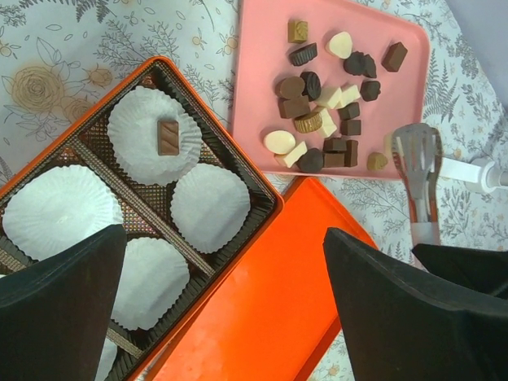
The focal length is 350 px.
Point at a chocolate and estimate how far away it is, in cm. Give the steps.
Location: (302, 54)
Endpoints: (290, 61), (317, 49)
Size in the image = sqrt((317 - 290)^2 + (61 - 49)^2) = 30 px
Real size ≈ 3.6 cm
Depth = focal length * real size / size in the image = 350 * 3.6 / 30 = 42.0 cm
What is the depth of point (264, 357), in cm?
46.2
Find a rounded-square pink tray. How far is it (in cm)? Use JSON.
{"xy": [334, 15], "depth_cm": 43.7}
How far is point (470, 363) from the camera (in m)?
0.062
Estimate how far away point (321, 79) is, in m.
0.440
